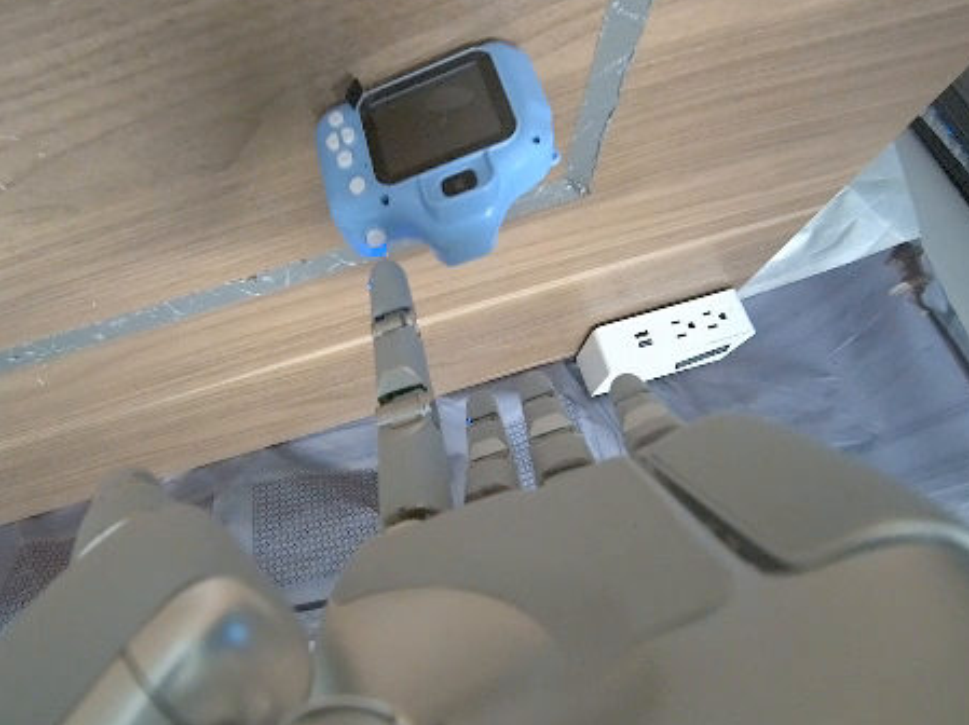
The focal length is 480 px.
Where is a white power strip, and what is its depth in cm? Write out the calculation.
Position in the image: (665, 339)
Edge pixels: (654, 308), (674, 374)
Size in pixels = √((674 − 654)² + (374 − 308)²) = 69 px
Real size ≈ 6.7 cm
Depth = focal length × real size ÷ size in pixels = 480 × 6.7 ÷ 69 = 46.6 cm
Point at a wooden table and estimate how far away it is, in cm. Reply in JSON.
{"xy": [20, 180], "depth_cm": 17.4}
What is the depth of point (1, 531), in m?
0.514
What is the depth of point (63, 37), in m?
0.139
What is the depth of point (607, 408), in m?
0.491
